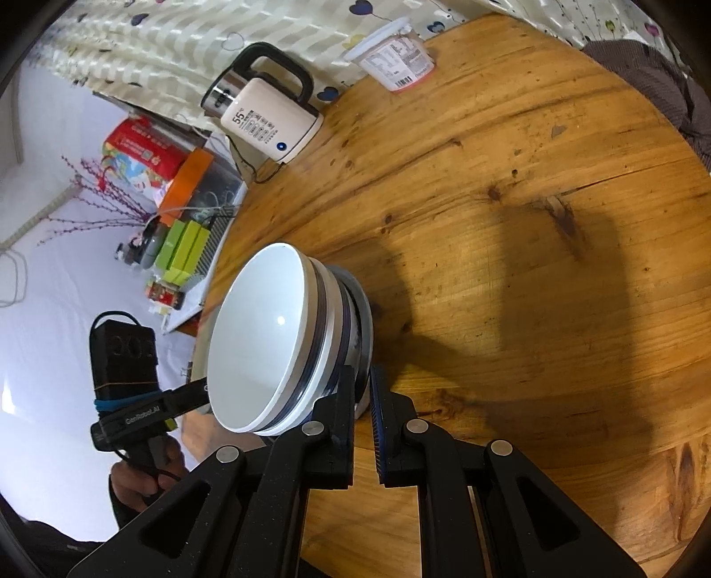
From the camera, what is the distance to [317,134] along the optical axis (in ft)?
1.491

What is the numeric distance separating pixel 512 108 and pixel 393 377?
0.235 meters

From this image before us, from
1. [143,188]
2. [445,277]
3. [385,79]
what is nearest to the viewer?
[445,277]

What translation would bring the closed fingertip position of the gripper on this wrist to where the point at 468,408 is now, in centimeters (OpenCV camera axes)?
(5.6, 1.7, -0.8)

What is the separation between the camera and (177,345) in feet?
3.712

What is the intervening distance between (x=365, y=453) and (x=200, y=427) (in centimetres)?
35.2

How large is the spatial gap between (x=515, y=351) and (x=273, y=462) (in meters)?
0.115

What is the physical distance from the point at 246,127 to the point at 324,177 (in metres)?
0.253

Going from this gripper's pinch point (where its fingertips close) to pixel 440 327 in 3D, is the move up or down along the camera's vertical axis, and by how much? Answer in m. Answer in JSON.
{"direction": "up", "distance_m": 0.022}

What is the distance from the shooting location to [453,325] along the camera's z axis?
145 mm

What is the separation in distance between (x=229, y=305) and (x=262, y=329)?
34mm

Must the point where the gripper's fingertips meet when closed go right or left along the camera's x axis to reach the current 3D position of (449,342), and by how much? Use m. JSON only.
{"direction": "right", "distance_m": 0.051}

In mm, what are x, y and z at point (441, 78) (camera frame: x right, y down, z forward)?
(109, -280, 246)

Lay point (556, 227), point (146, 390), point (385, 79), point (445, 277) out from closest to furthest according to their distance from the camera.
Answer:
1. point (556, 227)
2. point (445, 277)
3. point (146, 390)
4. point (385, 79)

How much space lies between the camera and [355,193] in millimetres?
267

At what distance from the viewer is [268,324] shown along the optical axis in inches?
6.77

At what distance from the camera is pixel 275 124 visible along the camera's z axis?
1.397ft

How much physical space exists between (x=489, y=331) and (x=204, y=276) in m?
0.710

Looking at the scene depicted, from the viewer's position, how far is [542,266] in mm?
117

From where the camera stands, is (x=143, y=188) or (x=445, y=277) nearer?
(x=445, y=277)

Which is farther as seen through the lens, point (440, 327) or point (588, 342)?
point (440, 327)

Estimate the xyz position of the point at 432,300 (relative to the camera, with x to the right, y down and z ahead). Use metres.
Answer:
(0.047, -0.001, 0.160)

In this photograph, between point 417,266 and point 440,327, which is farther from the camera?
point 417,266

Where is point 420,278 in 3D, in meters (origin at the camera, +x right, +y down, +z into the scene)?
(0.042, -0.015, 0.173)

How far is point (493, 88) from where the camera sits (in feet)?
0.591

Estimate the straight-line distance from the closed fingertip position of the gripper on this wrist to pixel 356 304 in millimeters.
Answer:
38

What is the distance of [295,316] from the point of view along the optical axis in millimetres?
165
